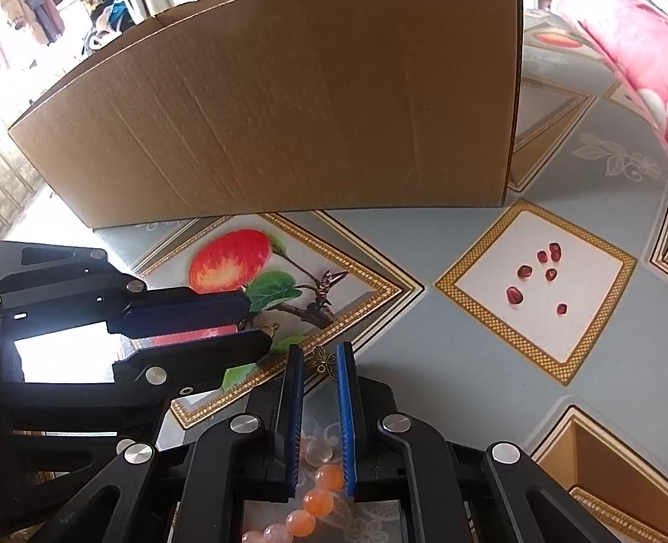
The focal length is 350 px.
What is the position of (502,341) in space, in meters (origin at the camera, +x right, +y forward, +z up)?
(0.077, 0.147, -0.032)

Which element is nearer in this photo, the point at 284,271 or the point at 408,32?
the point at 408,32

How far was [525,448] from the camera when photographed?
0.116 m

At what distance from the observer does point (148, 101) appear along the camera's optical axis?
15.7cm

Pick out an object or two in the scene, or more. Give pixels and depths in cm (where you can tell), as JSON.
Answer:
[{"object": "tablecloth", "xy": [618, 410]}, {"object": "bracelet", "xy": [310, 510]}, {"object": "small bronze charm", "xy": [323, 362], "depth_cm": 16.4}]

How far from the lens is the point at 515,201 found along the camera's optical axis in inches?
7.40

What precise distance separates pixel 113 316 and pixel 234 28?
124 mm

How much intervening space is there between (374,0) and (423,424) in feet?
0.460

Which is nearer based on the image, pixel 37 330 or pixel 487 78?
pixel 37 330

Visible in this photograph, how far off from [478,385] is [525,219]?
0.327ft

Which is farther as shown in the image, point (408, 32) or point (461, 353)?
point (461, 353)

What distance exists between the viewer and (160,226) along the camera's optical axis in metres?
0.256

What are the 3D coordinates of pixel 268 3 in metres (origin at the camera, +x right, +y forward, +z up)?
(-0.025, 0.109, 0.107)

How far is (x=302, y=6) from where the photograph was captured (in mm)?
109

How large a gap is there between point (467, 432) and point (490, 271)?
0.081 metres

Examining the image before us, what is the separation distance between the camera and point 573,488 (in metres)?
0.098

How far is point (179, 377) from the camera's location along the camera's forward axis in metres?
0.102

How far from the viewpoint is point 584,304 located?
0.142 metres
